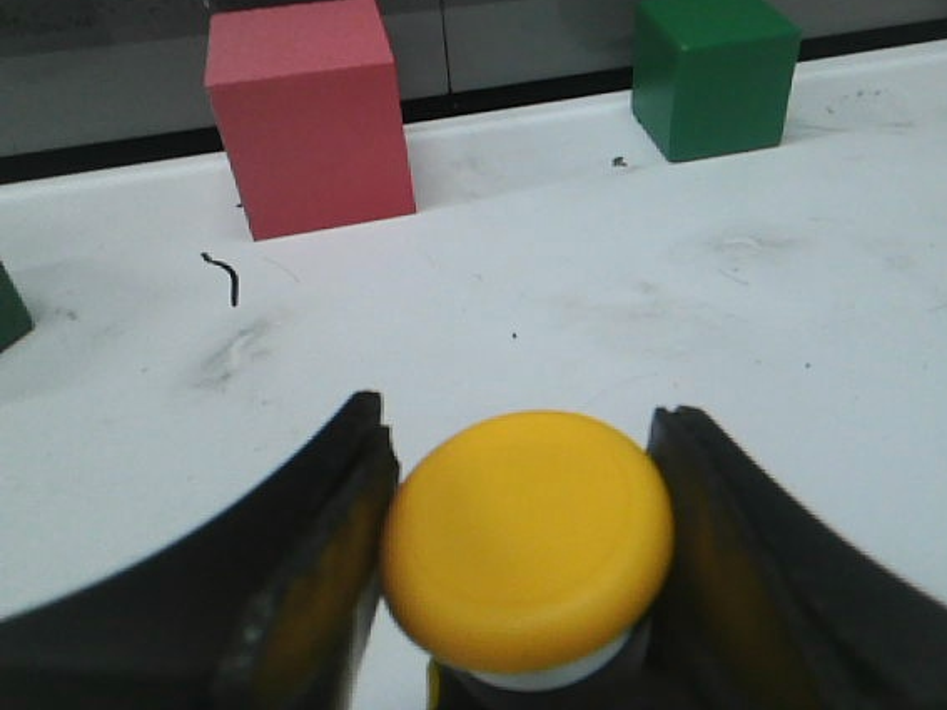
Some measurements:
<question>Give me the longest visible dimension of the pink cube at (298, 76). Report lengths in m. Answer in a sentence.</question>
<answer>Judging from the image, the pink cube at (298, 76) is about 0.081 meters long.</answer>
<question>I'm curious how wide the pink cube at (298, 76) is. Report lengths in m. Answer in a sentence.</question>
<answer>The pink cube at (298, 76) is approximately 0.057 meters in width.</answer>
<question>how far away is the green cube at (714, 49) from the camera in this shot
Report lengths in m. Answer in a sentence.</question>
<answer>Along the camera's viewing axis, the green cube at (714, 49) is 0.300 meters out.</answer>
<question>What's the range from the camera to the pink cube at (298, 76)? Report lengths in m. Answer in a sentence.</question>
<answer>The distance between the lens and the pink cube at (298, 76) is 0.261 meters.</answer>
